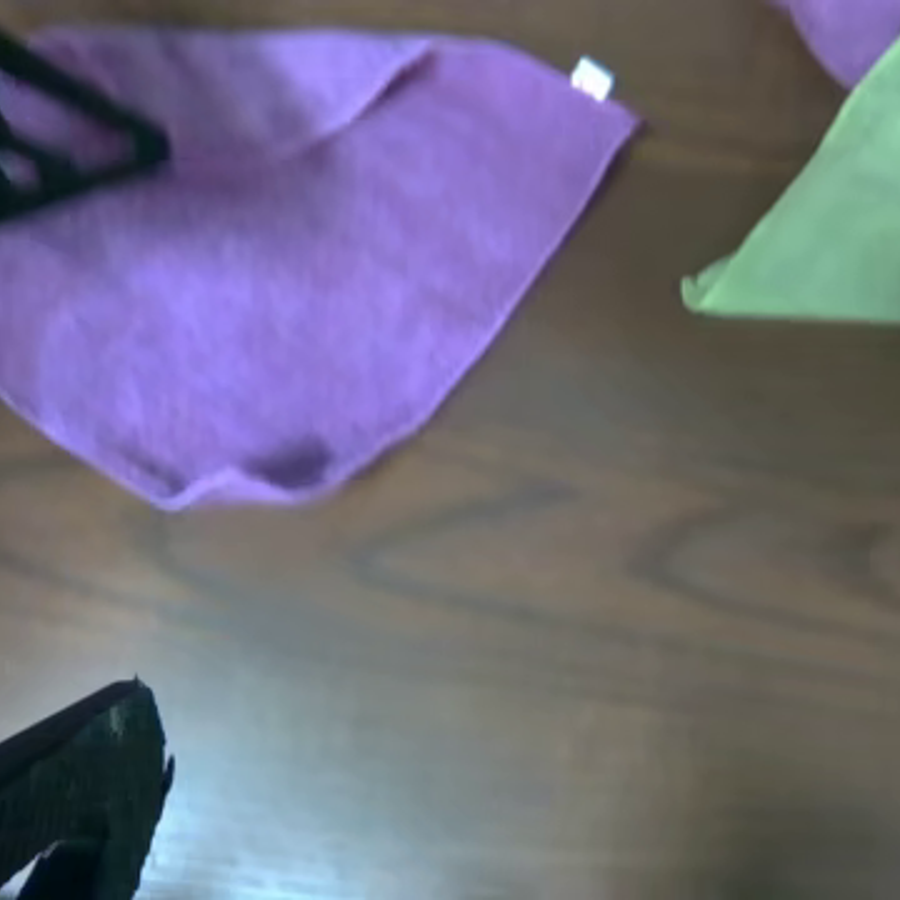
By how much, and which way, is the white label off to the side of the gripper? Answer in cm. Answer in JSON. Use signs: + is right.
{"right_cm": 2.4}
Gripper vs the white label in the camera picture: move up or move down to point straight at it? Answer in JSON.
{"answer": "up"}
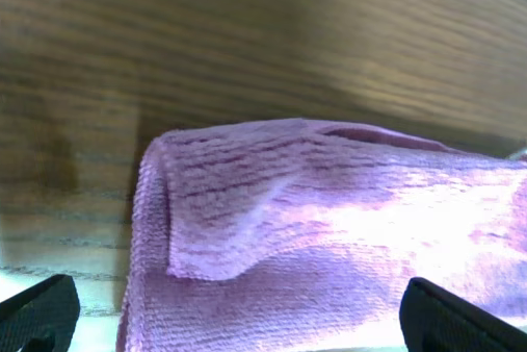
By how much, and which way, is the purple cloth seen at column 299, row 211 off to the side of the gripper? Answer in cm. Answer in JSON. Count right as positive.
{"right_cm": 2.5}
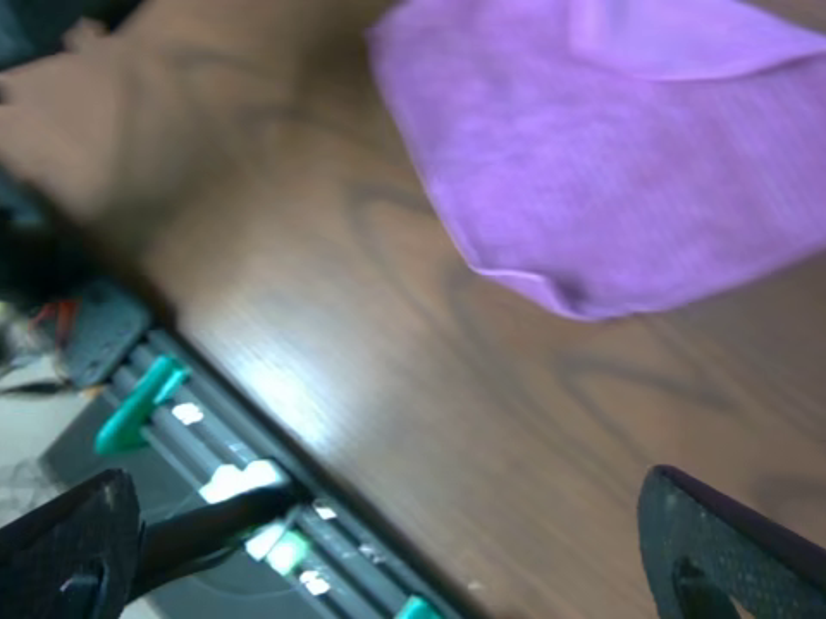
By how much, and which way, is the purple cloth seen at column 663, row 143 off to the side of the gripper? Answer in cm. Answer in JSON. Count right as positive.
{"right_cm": 19.4}
